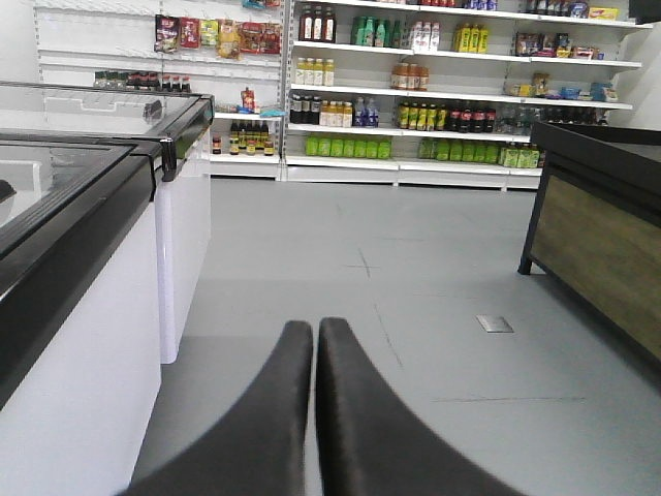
The actual distance between the spot at pixel column 599, row 129 and the spot at pixel column 196, row 127 is close to 1.86 metres.
Depth comparison of the spot at pixel column 606, row 431 and the spot at pixel column 337, row 411: the farther is the spot at pixel column 606, row 431.
Behind the spot at pixel column 196, row 127, at a greater camera distance, sits the spot at pixel column 506, row 274, by 1.25 metres.
